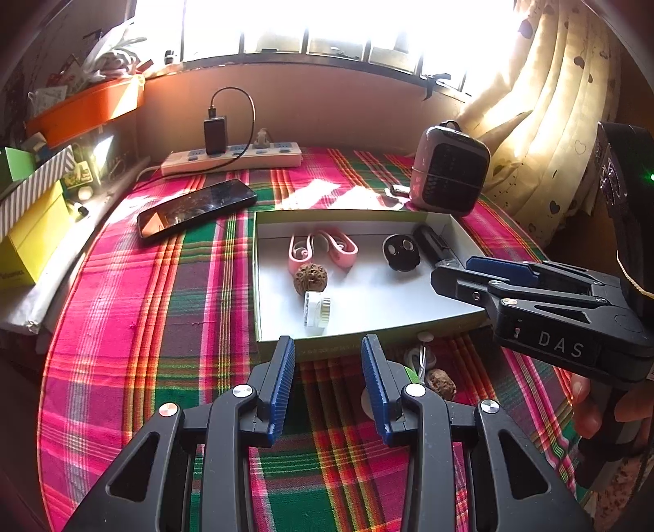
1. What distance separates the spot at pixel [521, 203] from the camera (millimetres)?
601 mm
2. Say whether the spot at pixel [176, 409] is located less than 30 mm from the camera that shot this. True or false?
false
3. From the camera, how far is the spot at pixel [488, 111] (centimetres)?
42 cm
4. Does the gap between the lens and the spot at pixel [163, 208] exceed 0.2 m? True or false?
true
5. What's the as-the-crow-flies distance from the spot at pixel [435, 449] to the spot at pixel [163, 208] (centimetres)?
36 cm
